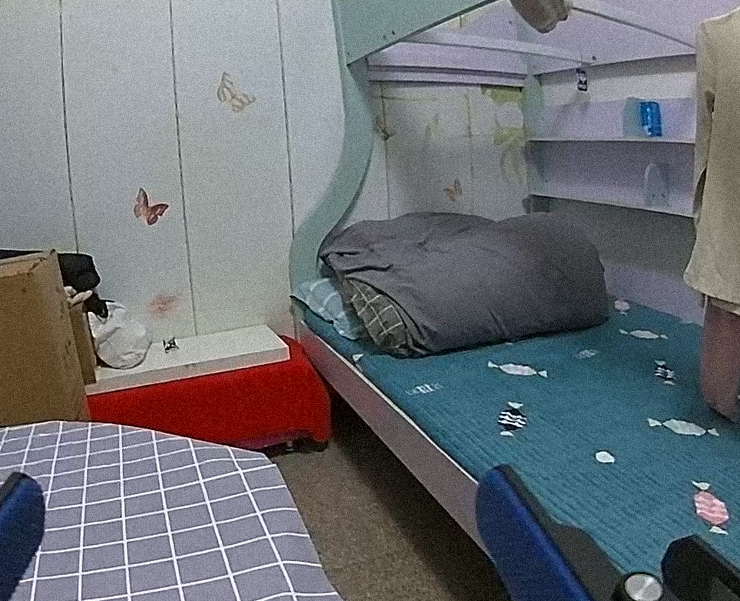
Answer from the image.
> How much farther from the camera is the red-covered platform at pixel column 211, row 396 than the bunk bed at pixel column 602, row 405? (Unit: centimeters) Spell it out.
Forty-five centimetres
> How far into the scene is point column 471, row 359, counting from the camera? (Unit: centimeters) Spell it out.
One hundred fifty-one centimetres
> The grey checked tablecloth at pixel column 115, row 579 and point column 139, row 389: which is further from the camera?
Point column 139, row 389
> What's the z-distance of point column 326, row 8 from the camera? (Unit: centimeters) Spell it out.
One hundred eighty-eight centimetres
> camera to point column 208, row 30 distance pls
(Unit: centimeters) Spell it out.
One hundred seventy-two centimetres
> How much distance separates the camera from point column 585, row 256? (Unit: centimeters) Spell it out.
One hundred seventy-one centimetres
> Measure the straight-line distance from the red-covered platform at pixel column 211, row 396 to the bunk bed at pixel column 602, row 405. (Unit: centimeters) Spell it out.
One hundred sixteen centimetres
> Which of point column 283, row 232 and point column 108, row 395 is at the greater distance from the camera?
Point column 283, row 232
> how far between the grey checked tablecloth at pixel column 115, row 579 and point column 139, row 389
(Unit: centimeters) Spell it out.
One hundred thirty-three centimetres
